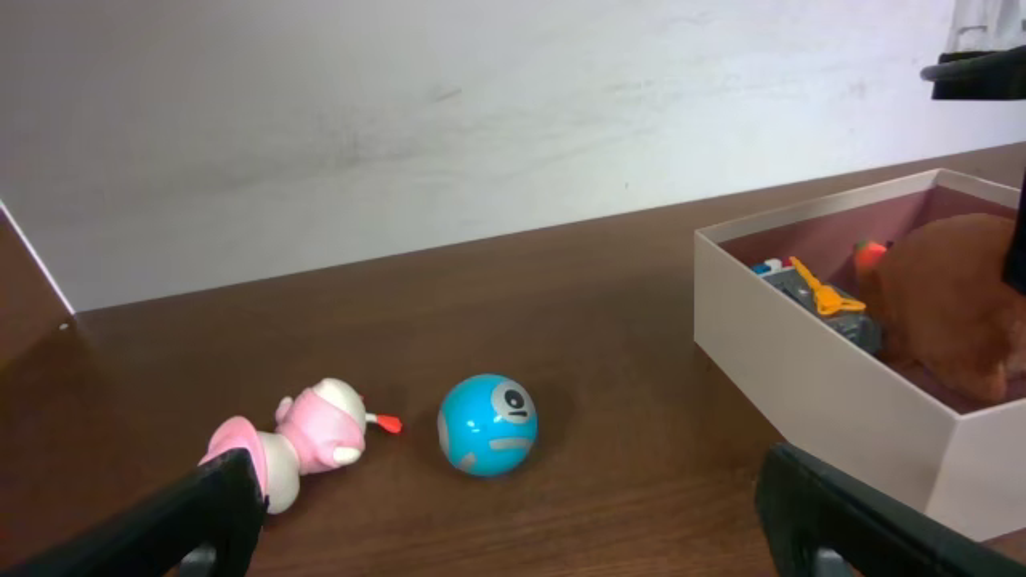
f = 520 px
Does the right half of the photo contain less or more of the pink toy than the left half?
Less
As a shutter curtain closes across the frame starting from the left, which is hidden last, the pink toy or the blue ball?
The blue ball
